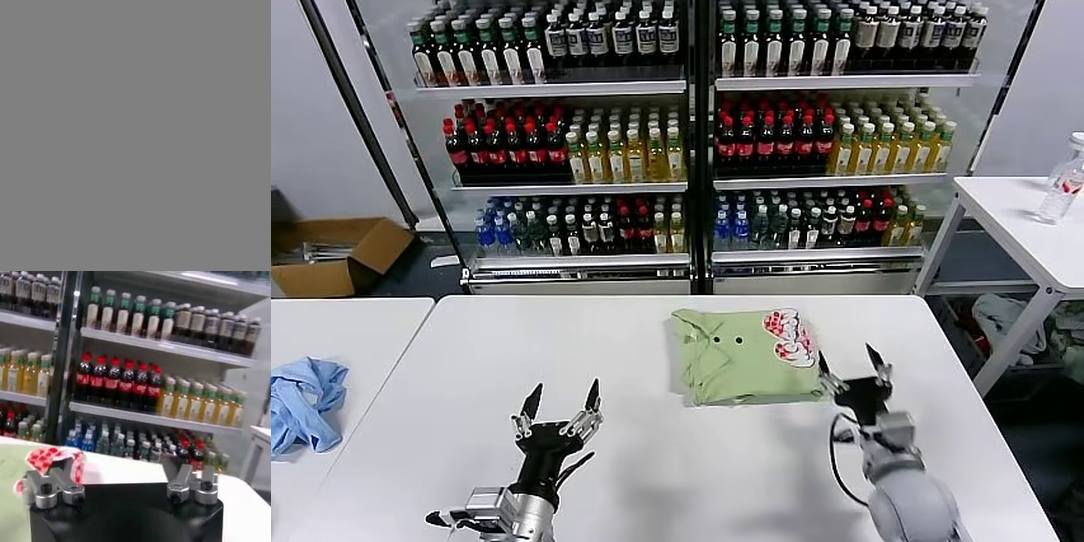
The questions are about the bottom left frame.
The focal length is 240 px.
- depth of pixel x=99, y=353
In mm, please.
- I'd estimate 1459 mm.
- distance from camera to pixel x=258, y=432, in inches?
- 43.0 in, roughly.
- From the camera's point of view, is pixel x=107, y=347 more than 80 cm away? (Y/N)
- Y.
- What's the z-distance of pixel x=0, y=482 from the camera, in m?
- Roughly 0.304 m.
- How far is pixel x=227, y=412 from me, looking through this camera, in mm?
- Estimated at 1287 mm.
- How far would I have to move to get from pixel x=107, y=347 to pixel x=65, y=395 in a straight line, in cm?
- Roughly 49.6 cm in a straight line.
